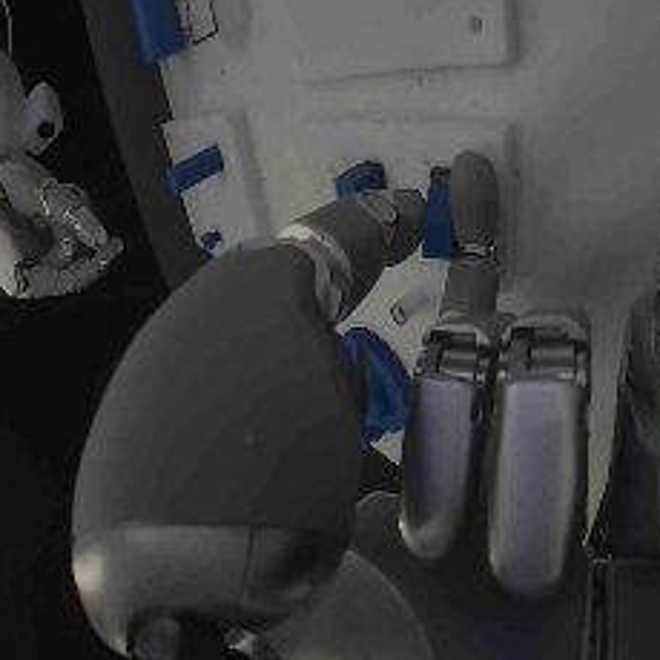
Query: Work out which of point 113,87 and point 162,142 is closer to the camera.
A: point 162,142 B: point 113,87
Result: A
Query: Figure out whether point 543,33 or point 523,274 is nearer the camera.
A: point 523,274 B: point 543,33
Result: B
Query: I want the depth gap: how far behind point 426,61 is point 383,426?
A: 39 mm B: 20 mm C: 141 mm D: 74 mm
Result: C
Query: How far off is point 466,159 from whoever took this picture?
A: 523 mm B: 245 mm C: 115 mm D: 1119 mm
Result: C
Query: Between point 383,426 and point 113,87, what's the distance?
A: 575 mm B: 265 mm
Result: A
